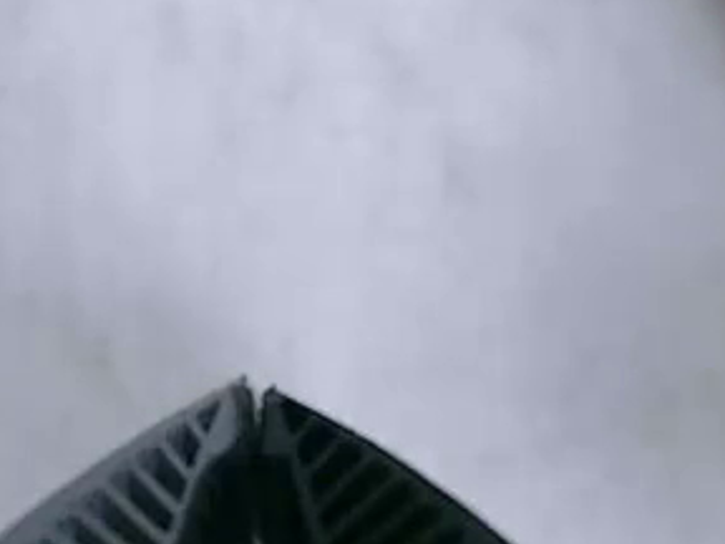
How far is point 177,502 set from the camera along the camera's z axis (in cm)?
10.9

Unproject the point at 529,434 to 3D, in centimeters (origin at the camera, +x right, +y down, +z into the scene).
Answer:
(2.4, 2.3, 16.3)

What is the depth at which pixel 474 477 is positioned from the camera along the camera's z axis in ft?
0.54

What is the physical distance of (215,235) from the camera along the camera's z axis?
0.567ft

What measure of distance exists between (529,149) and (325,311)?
3.8cm

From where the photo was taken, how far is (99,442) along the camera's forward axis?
6.84 inches

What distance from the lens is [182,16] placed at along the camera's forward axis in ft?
0.58

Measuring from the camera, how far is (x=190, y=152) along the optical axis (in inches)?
6.85

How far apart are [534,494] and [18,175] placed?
0.305 feet

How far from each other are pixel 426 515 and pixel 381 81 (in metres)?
0.08

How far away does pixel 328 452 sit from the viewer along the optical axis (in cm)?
11.8

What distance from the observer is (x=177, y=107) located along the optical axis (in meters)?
0.17

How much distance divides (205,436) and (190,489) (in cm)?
1.0

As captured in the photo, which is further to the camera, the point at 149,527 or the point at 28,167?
the point at 28,167

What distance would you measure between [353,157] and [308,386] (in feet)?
0.11

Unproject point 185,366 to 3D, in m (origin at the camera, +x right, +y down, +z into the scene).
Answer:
(-0.027, 0.014, 0.173)

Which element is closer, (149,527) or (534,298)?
(149,527)

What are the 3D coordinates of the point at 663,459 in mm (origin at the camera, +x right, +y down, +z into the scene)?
(41, 26, 160)

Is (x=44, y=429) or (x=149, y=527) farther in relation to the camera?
(x=44, y=429)

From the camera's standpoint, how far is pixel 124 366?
0.17m
